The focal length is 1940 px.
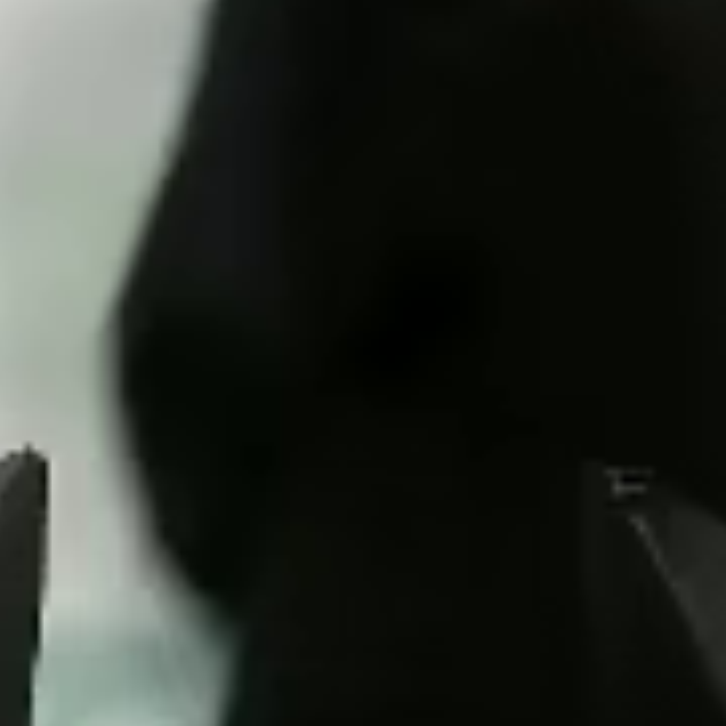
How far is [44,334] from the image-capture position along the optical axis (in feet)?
0.90

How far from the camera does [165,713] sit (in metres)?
0.30

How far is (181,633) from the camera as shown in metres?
0.30

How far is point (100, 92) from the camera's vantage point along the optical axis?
0.27 m

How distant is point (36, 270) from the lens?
10.77 inches

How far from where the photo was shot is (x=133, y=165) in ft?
0.90

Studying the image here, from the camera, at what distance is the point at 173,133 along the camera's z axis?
27.3 centimetres

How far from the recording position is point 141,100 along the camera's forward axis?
0.885ft

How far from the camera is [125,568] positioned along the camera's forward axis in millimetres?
291
